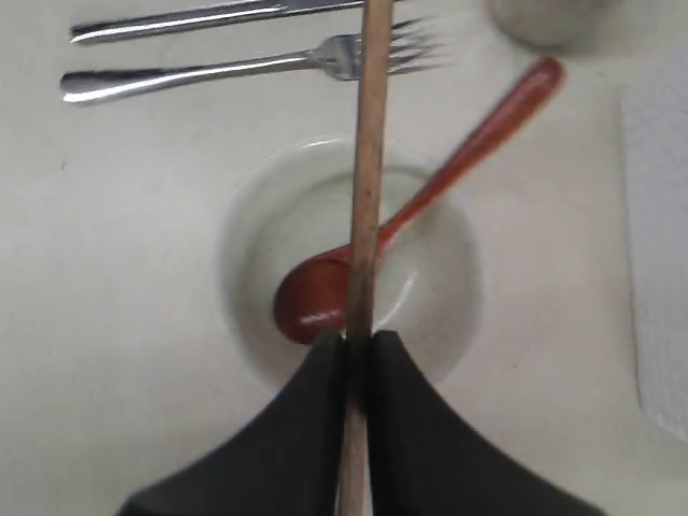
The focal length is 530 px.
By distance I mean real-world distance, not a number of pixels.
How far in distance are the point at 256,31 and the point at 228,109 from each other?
1.85 inches

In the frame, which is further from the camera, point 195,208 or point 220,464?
point 195,208

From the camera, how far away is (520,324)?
0.302 meters

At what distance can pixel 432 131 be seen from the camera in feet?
0.998

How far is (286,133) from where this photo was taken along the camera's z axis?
294 mm

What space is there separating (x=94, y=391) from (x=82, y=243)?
0.249 feet

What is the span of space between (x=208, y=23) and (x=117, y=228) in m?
0.122

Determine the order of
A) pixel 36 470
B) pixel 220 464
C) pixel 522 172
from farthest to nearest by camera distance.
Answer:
pixel 522 172, pixel 36 470, pixel 220 464

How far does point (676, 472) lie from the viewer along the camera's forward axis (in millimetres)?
311

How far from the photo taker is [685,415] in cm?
28.4

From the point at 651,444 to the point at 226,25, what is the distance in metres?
0.339

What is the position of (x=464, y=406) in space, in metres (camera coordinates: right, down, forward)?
(0.068, 0.094, 0.296)

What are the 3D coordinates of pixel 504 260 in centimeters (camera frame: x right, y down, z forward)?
(9.2, 1.3, 30.4)

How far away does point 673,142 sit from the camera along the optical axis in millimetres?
273

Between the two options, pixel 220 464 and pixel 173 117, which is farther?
pixel 173 117

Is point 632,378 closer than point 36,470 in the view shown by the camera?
No

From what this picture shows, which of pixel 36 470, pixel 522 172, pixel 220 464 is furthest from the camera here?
pixel 522 172

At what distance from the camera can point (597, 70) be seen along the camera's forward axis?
32.0 cm

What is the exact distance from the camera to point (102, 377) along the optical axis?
27.2 centimetres

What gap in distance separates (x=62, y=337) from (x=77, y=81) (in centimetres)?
13.4

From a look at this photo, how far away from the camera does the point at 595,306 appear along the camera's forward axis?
0.309 m

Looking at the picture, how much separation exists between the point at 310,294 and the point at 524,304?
126 mm

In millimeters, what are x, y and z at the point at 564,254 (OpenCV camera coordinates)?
(128, 9, 308)
